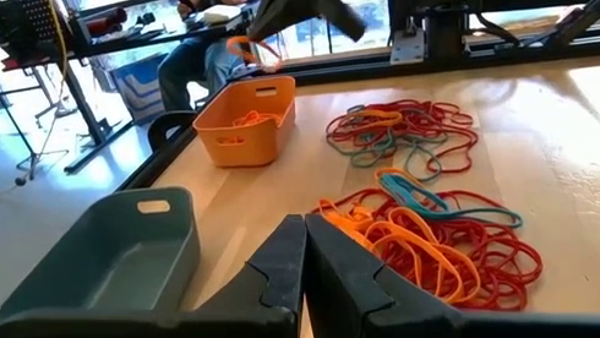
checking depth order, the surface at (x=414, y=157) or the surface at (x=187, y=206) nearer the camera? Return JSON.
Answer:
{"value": "surface at (x=187, y=206)"}
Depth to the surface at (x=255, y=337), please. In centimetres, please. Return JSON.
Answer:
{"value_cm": 3.3}
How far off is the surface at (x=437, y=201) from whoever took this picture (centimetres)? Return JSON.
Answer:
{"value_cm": 33.6}
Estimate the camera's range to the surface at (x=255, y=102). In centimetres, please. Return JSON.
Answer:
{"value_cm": 58.2}
